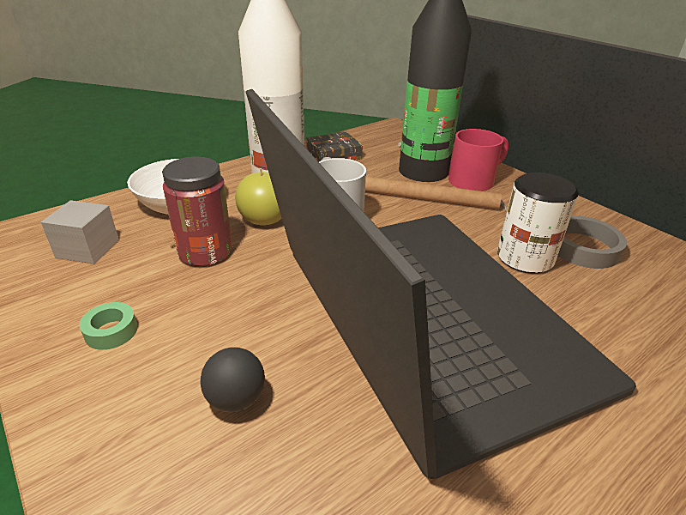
Is it the box at <334, 147> or the ball at <232, 379> that's closer to the camera?
A. the box
B. the ball
B
What depth would a depth sensor at the camera report for the mug at <477, 160>?
A. 30 inches
B. 19 inches
A
depth of the spot at pixel <449, 253> relative to the spot at pixel <616, 340>, how much more
A. 4 inches
B. 1 inch
C. 2 inches
A
How do the spot at pixel <576, 68> and the spot at pixel <19, 348> compare, which is closer to the camera?
A. the spot at pixel <19, 348>
B. the spot at pixel <576, 68>
A
Seen from the camera, which is farther off, the spot at pixel <55, 234> or the spot at pixel <296, 75>?
A. the spot at pixel <296, 75>
B. the spot at pixel <55, 234>
A
Determine whether the spot at pixel <366, 190> is positioned at a distance of less than 60 inches from the camera.
A. Yes
B. No
A
Give me the direct distance from the spot at pixel <449, 253> to the box at <334, 147>.
A. 13 inches
B. 6 inches
C. 28 inches
A
